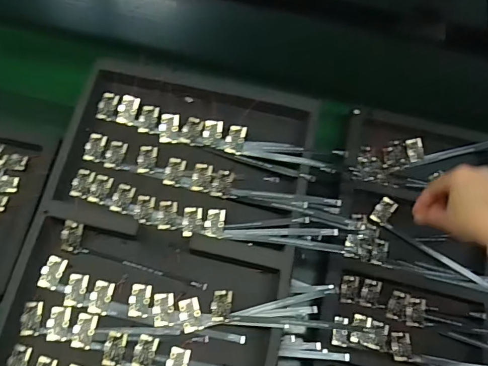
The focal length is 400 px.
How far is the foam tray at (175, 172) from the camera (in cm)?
49.6
